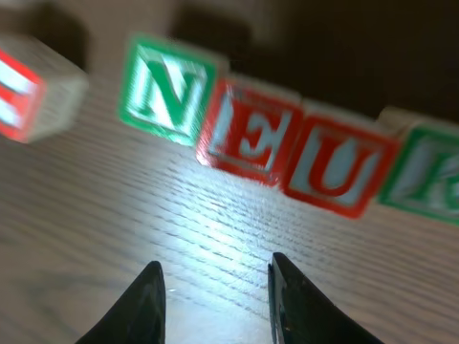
* **the red-framed cube located at (254,113) real width:** 30 millimeters
* **the green-framed cube located at (450,167) distance to camera:** 94 millimeters
